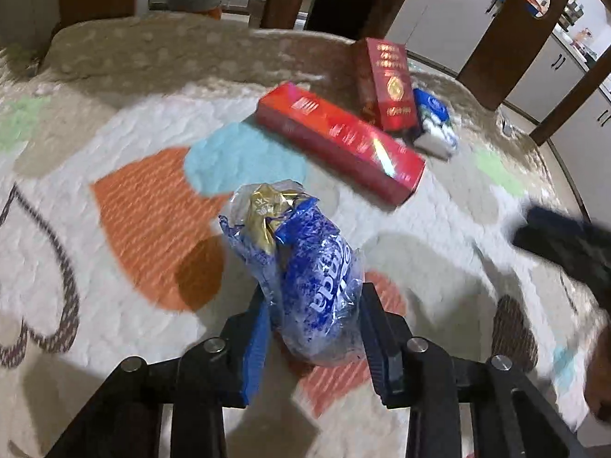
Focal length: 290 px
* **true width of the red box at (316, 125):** 4.2 centimetres
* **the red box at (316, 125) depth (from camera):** 19.9 centimetres
